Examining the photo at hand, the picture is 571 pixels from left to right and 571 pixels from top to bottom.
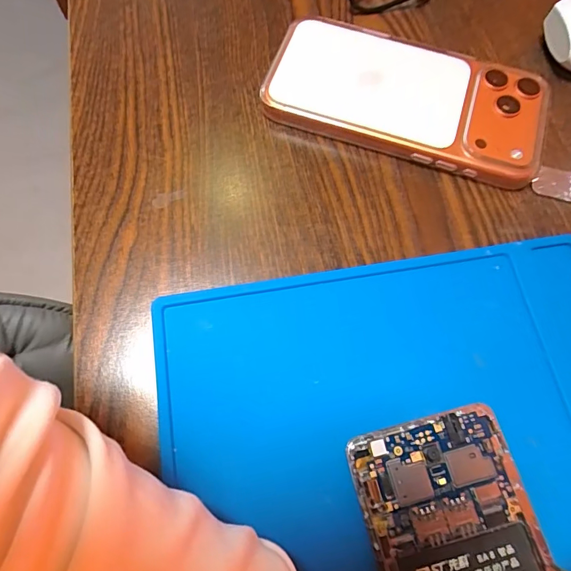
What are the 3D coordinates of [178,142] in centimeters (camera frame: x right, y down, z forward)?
(-6.3, -8.4, 24.8)

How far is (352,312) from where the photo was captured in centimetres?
21.7

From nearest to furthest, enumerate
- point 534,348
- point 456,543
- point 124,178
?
point 456,543 < point 534,348 < point 124,178

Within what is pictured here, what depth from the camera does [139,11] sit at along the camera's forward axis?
11.20 inches

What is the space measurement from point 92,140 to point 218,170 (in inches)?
3.03

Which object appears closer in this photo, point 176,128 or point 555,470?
point 555,470

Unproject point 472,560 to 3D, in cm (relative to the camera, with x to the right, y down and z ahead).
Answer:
(7.6, 11.2, 17.3)

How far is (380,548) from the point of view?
17.2 centimetres

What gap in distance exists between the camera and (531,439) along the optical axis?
0.197 m

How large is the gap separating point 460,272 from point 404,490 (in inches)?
4.37

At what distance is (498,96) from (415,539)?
24.2cm

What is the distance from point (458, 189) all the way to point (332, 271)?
0.092 meters

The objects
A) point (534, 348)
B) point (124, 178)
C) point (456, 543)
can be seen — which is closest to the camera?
point (456, 543)

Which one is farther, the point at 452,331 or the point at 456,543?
the point at 452,331

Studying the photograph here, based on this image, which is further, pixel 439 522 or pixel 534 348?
pixel 534 348

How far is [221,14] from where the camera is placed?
0.285 m

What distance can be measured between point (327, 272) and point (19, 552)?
0.545ft

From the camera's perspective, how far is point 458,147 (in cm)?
24.0

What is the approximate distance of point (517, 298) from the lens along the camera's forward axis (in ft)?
0.716

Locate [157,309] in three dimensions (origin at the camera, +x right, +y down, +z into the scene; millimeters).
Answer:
(-64, 12, 211)

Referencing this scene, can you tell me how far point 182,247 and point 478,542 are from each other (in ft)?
0.629

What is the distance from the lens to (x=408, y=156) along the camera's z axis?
24.4 cm

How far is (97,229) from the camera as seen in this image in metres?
0.228
